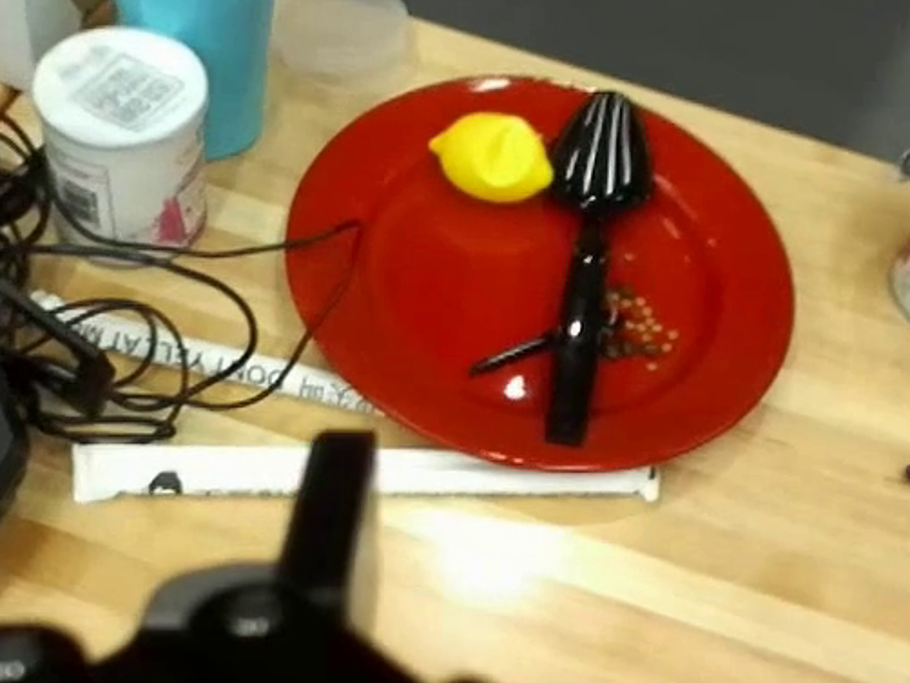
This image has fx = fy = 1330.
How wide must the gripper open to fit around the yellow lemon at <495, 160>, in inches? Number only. 2.4
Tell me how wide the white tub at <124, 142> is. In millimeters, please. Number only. 72
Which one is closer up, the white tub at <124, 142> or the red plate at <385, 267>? white tub
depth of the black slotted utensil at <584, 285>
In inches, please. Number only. 26.7
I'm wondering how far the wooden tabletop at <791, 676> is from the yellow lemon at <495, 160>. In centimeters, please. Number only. 29.9
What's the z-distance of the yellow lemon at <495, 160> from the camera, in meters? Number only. 0.702
